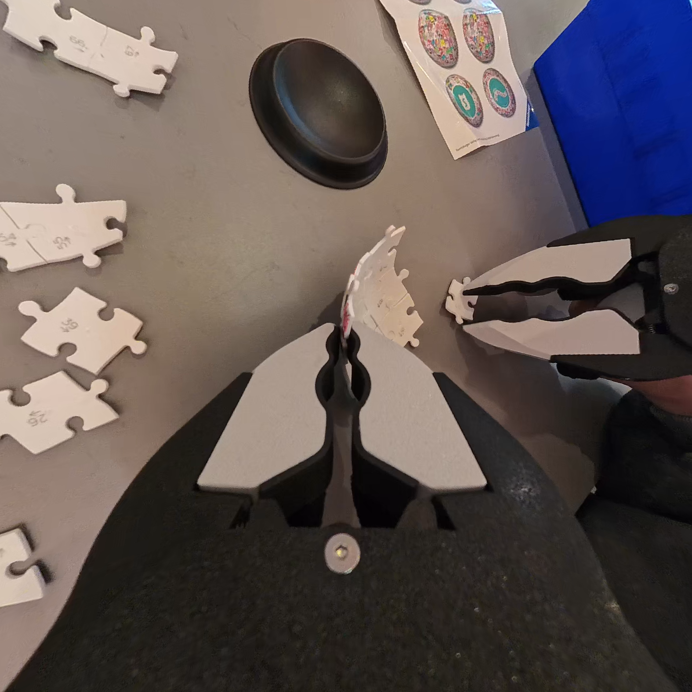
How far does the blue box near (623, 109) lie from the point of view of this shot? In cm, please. 26.4 cm.
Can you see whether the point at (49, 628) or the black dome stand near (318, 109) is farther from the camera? The black dome stand near (318, 109).
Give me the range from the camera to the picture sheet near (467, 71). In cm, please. 25.6 cm.
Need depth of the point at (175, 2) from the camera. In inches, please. 6.0 in.
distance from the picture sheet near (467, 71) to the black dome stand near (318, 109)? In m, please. 0.179 m.
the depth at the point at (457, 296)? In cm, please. 21.7 cm.
